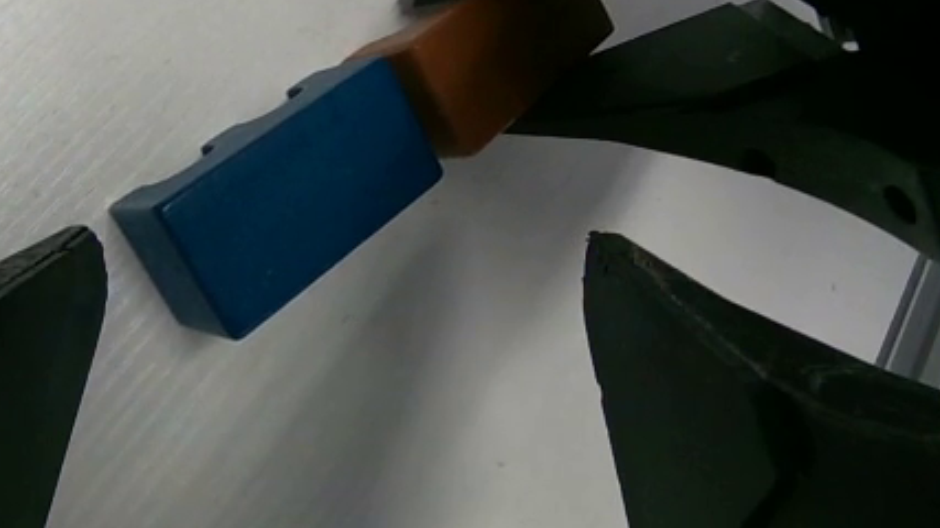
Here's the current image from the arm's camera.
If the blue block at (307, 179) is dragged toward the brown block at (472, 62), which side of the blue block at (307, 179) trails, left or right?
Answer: Left.
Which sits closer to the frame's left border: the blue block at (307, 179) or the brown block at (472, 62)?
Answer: The blue block.
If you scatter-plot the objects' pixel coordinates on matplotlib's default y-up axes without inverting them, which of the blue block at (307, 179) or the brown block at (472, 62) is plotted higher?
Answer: The blue block.
